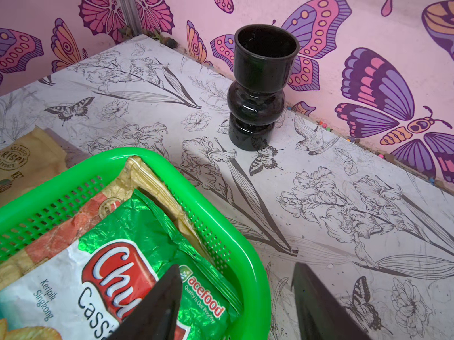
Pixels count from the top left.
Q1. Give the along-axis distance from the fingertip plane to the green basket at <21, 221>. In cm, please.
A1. 8.7 cm

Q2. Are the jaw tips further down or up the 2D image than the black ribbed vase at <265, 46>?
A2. down

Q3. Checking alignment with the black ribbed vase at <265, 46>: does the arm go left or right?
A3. right

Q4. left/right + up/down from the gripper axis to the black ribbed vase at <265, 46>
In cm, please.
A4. right by 3.9 cm, then up by 11.2 cm

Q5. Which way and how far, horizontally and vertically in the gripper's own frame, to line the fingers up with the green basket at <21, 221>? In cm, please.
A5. left by 22.4 cm, then down by 4.6 cm

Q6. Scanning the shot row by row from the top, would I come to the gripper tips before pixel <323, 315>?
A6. yes

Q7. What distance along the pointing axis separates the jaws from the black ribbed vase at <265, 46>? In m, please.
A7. 0.292 m

